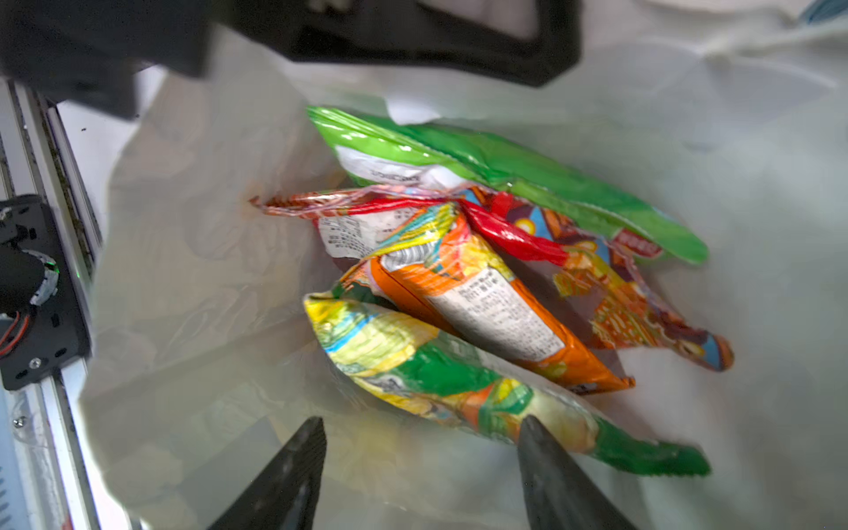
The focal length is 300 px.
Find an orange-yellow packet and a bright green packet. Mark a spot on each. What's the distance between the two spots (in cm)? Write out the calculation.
Orange-yellow packet: pixel (437, 269), depth ≈ 14.1 cm
Bright green packet: pixel (387, 153), depth ≈ 12.4 cm
Gap in the image plane ≈ 5.1 cm
Depth gap = 14.1 − 12.4 = 1.7 cm
Distance = √(gap in the image plane² + depth gap²) = √(5.1² + 1.7²) = 5.4 cm
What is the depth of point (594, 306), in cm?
15.1
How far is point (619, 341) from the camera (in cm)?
15.1
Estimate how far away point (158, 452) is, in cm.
10.1
